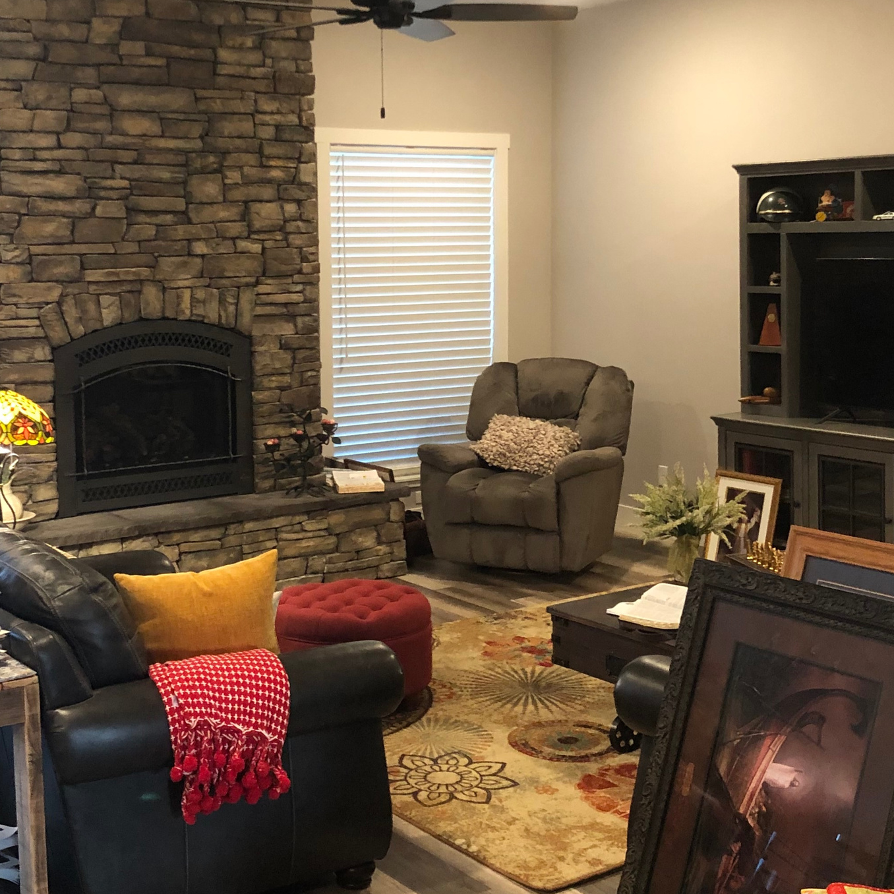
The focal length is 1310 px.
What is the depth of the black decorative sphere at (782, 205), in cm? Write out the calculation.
Edge pixels: (756, 206), (802, 206)
True size ≈ 23.6 cm
Apparent size = 802 − 756 = 46 px
Distance from the camera = focal length × true size / apparent size = 1310 × 23.6 / 46 = 672.1 cm
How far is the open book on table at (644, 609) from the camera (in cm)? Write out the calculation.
Edge pixels: (606, 609), (679, 625)
True size ≈ 25.2 cm
Apparent size = √((679 − 606)² + (625 − 609)²) = 75 px
Distance from the camera = focal length × true size / apparent size = 1310 × 25.2 / 75 = 440.2 cm
